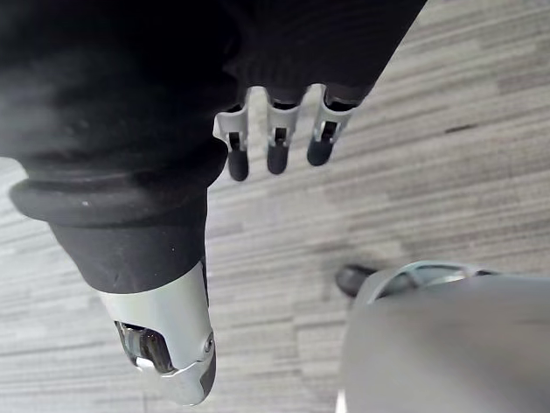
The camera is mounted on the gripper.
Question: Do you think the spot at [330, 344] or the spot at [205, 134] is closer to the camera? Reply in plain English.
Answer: Of the spot at [330, 344] and the spot at [205, 134], the lower depth value goes to the spot at [205, 134].

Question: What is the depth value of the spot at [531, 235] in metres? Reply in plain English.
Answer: From the viewpoint of this photo, the spot at [531, 235] is 0.493 m away.

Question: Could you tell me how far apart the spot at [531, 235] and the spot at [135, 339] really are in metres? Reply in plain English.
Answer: As the crow flies, the spot at [531, 235] to the spot at [135, 339] is 0.664 m.

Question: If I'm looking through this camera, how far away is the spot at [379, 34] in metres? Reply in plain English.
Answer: As far as I can tell, the spot at [379, 34] is 0.072 m from the camera.

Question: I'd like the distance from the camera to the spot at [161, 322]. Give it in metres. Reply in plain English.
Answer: The z-distance from the camera to the spot at [161, 322] is 0.066 m.

